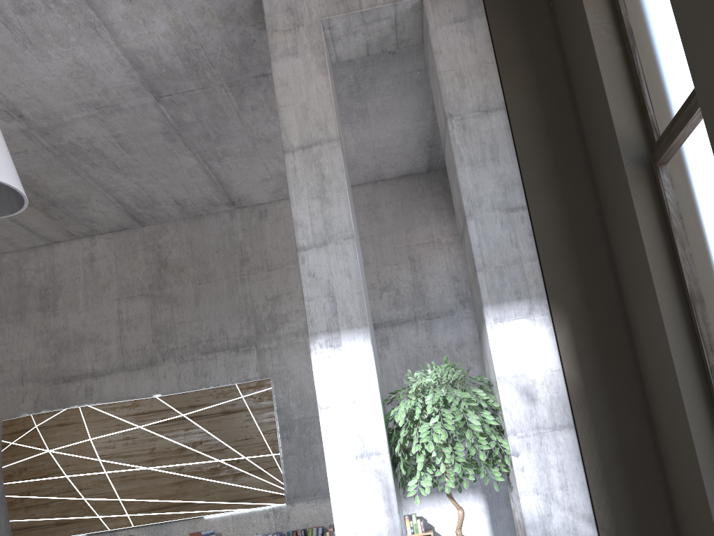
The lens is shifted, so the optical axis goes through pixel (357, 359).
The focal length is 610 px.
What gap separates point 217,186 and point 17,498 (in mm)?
4476

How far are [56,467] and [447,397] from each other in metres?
5.50

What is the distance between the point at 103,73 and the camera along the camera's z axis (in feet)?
16.9

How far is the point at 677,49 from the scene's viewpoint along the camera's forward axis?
10.0 ft

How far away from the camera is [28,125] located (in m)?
5.69

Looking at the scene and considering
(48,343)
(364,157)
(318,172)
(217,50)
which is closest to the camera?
(318,172)

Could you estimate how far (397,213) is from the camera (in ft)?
25.2

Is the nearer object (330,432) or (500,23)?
(330,432)

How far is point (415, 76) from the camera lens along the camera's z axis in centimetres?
582

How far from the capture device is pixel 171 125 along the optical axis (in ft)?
19.7

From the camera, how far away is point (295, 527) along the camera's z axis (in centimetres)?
717

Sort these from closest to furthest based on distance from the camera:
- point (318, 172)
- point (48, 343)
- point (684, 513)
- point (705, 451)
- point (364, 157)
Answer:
point (705, 451) < point (684, 513) < point (318, 172) < point (364, 157) < point (48, 343)

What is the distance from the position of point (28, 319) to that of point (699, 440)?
782 cm

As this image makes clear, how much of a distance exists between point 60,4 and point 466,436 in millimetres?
4182

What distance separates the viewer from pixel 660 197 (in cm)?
339

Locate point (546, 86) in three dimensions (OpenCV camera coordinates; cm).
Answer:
(128, -184, 412)

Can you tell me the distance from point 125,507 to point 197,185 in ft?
12.9

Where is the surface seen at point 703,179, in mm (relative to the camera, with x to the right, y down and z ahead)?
(1710, -892, 3014)

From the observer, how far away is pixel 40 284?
8077 millimetres

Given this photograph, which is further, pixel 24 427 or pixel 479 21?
pixel 24 427

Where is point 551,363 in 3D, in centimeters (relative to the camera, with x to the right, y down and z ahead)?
(121, 2, 381)

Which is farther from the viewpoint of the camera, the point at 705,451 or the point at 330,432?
the point at 330,432

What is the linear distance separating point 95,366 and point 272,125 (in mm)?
3824
